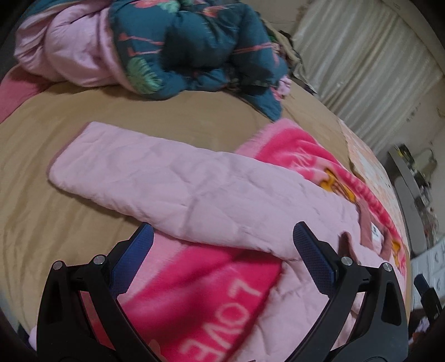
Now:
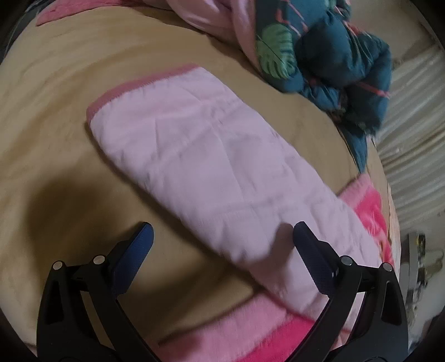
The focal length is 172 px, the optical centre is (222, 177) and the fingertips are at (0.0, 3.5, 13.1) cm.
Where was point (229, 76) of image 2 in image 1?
[117, 113]
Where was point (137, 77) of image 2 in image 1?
[63, 146]
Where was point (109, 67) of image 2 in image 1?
[48, 146]
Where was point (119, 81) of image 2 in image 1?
[54, 152]
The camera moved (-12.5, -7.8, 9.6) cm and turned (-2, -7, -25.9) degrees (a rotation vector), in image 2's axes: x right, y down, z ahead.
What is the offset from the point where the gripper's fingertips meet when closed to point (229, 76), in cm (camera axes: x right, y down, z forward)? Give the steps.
In image 1: (117, 113)
Lens distortion: too large to triangulate
Estimated depth ≈ 24.2 cm
Right of the camera ≈ 1.2 cm
Down from the camera ≈ -16.2 cm
Offset = (right, down, depth) - fingertips = (1.2, -16.2, 24.2) - (0.0, 3.5, 13.1) = (1.2, -19.7, 11.1) cm
Between the fingers? no
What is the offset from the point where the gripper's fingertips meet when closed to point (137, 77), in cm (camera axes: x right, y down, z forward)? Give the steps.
In image 1: (63, 146)
Lens distortion: too large to triangulate
Estimated depth ≈ 15.4 cm
Right of the camera ≈ -9.7 cm
Down from the camera ≈ -11.4 cm
Offset = (right, down, depth) - fingertips = (-9.7, -11.4, 15.4) - (0.0, 3.5, 13.1) = (-9.7, -14.9, 2.3) cm
Between the fingers? no
